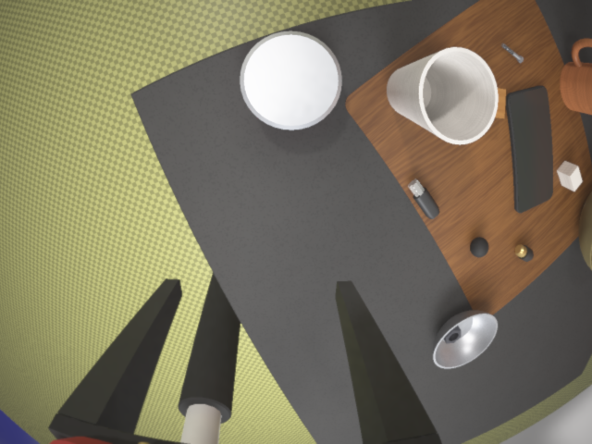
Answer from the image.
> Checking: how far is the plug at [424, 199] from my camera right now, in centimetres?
31.3 cm.
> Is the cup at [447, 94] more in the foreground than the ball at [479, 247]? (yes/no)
Yes.
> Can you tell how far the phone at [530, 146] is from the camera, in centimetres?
30.0 cm.
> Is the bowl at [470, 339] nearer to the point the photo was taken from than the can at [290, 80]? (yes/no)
No.
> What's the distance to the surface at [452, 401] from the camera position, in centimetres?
51.6 cm.
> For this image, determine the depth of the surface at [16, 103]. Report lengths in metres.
0.981 m.
